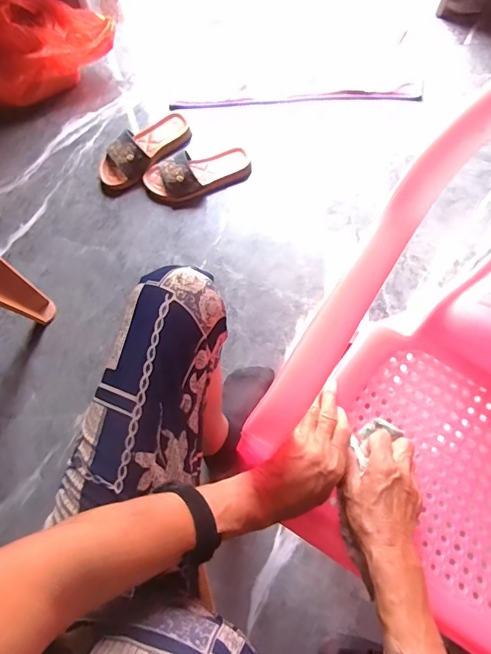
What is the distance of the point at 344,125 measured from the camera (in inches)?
38.23

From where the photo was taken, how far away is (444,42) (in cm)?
102.2

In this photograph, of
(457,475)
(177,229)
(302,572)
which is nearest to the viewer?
(457,475)

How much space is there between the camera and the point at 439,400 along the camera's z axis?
1.700ft

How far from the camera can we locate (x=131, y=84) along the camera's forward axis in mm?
1025

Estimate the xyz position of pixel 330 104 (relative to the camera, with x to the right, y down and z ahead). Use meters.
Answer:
(0.191, -0.500, 0.980)

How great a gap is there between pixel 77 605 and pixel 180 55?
45.44 inches

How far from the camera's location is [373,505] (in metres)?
0.413

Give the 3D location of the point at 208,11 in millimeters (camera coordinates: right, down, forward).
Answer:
(-93, -796, 1103)

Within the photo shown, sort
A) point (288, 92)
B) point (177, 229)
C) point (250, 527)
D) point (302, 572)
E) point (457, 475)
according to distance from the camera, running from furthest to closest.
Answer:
point (288, 92), point (177, 229), point (302, 572), point (457, 475), point (250, 527)

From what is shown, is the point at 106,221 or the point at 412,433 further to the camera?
the point at 106,221

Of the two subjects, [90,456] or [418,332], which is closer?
[90,456]

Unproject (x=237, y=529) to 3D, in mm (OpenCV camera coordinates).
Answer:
(-7, 181, 386)

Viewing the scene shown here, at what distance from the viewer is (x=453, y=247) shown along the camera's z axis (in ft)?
2.919

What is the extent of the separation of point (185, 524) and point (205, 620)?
0.091 metres

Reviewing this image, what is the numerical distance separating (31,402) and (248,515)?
575mm

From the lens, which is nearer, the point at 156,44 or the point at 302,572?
the point at 302,572

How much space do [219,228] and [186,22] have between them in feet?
1.971

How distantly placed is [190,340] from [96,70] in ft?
2.874

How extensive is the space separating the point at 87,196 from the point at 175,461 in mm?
684

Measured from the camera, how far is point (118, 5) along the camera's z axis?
110.6cm

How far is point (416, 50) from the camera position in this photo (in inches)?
39.51

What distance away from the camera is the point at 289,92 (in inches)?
39.61
